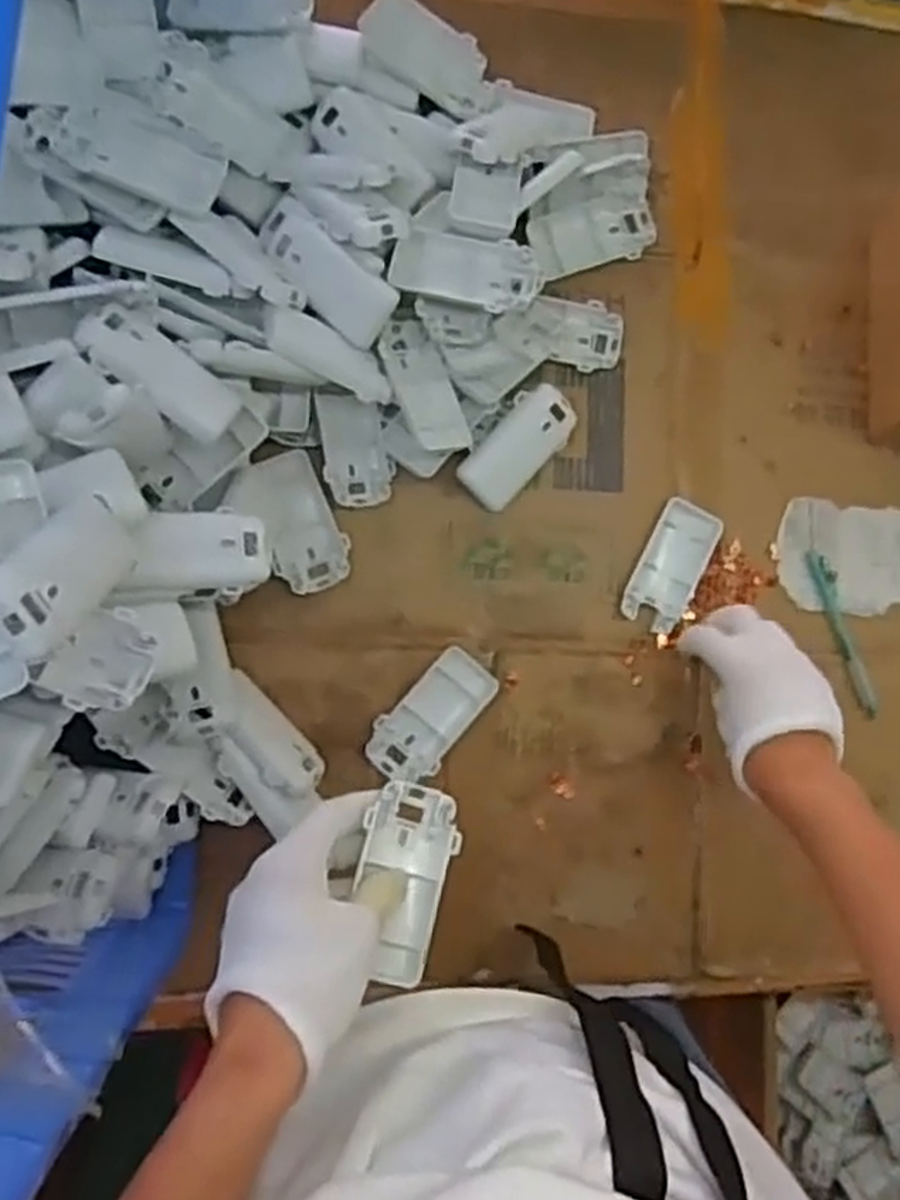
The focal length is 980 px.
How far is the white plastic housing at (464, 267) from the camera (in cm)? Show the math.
Opposite edges: (389, 264), (542, 282)
Real size across the line of sight ≈ 10.3 cm
Apparent size = sqrt((542 - 389)^2 + (282 - 264)^2) = 154 px
Depth = focal length * real size / apparent size = 980 * 10.3 / 154 = 65.5 cm
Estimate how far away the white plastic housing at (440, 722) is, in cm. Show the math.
Opposite edges: (486, 667), (381, 774)
Real size across the line of sight ≈ 10.5 cm
Apparent size = sqrt((486 - 381)^2 + (774 - 667)^2) = 150 px
Depth = focal length * real size / apparent size = 980 * 10.5 / 150 = 68.6 cm
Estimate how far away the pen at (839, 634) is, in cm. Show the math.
Opposite edges: (813, 549), (870, 719)
Real size across the line of sight ≈ 13.6 cm
Apparent size = sqrt((870 - 813)^2 + (719 - 549)^2) = 179 px
Depth = focal length * real size / apparent size = 980 * 13.6 / 179 = 74.5 cm
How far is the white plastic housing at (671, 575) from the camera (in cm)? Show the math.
Opposite edges: (708, 511), (650, 629)
Real size across the line of sight ≈ 9.6 cm
Apparent size = sqrt((708 - 650)^2 + (629 - 511)^2) = 131 px
Depth = focal length * real size / apparent size = 980 * 9.6 / 131 = 71.8 cm
